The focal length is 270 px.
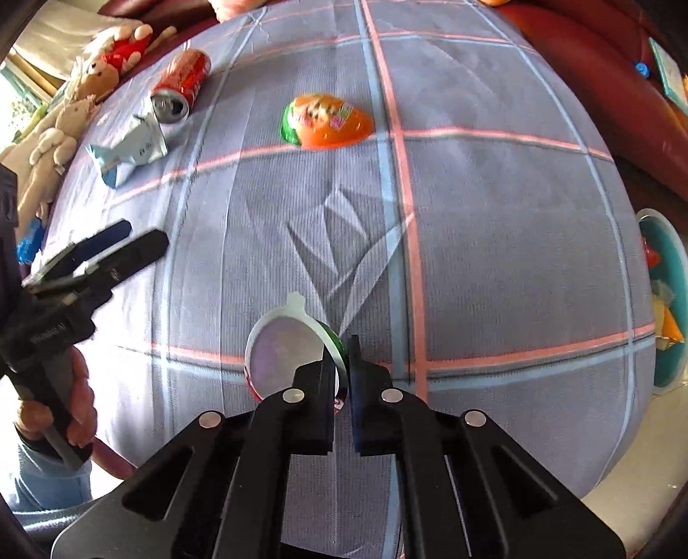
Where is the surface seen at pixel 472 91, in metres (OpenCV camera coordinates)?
(0.104, -0.152, 0.159)

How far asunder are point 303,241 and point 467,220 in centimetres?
9.7

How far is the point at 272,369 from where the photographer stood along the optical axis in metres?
0.131

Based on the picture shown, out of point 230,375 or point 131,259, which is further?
point 230,375

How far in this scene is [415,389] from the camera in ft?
0.419

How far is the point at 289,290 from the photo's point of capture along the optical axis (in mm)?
151

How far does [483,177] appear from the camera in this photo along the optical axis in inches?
5.64

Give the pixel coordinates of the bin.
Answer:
(669,301)

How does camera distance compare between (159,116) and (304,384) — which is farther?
(159,116)

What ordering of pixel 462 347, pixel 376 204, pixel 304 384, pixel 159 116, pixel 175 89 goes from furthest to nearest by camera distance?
pixel 159 116, pixel 175 89, pixel 376 204, pixel 462 347, pixel 304 384

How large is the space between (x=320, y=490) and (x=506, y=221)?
194 millimetres

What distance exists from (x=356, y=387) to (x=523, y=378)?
0.333ft

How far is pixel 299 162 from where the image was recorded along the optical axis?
170mm

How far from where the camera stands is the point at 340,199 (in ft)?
0.517

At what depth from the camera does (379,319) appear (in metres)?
0.138

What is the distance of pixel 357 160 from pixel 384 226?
51 millimetres

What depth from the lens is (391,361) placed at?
0.133 meters

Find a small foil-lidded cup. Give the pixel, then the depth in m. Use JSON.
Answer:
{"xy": [286, 349], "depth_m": 0.131}

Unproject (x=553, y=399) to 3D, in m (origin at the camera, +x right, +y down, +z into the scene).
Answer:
(0.121, 0.070, 0.108)
